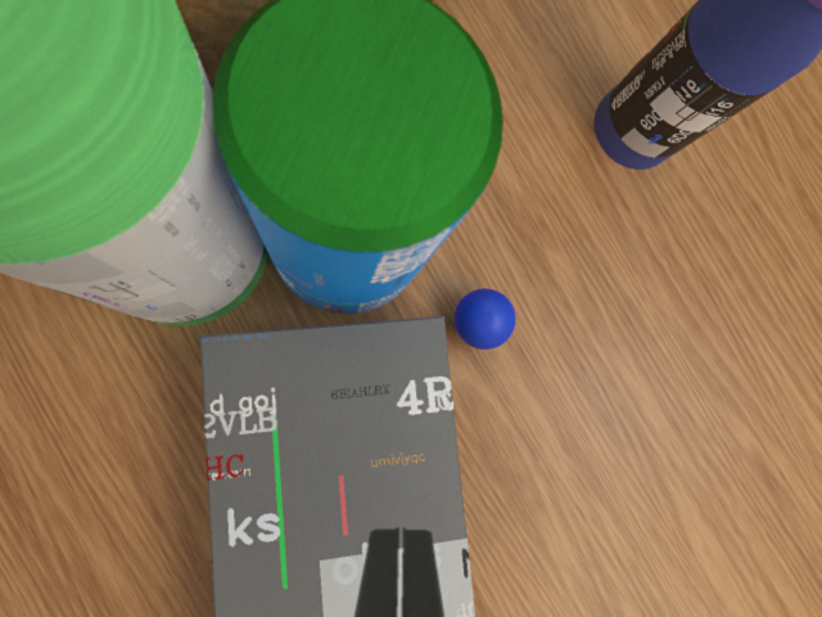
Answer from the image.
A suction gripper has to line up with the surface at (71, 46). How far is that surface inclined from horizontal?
62 degrees
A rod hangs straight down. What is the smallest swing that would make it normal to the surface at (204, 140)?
90 degrees
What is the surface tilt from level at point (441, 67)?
0 degrees
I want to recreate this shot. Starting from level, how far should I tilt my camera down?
79 degrees
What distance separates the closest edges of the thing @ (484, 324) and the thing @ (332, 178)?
2.2 cm
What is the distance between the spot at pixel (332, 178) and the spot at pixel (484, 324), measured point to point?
11.7 cm
